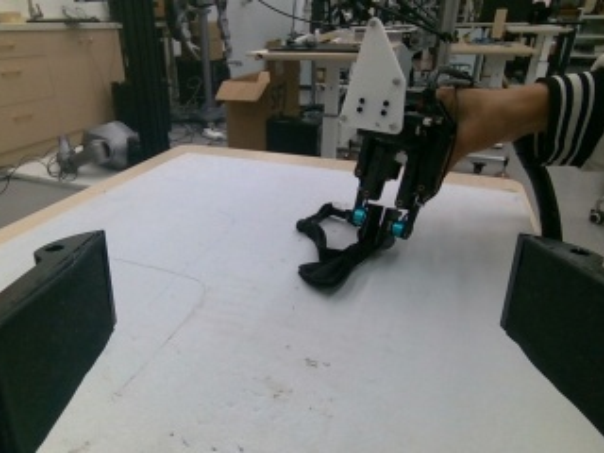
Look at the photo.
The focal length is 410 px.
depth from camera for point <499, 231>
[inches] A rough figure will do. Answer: The depth is 18in.
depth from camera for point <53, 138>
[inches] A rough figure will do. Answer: The depth is 111in.
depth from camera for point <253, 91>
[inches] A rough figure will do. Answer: The depth is 89in.
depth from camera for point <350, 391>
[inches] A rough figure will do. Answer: The depth is 10in.
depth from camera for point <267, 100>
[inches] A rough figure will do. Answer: The depth is 92in.
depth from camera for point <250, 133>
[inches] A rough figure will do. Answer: The depth is 93in.
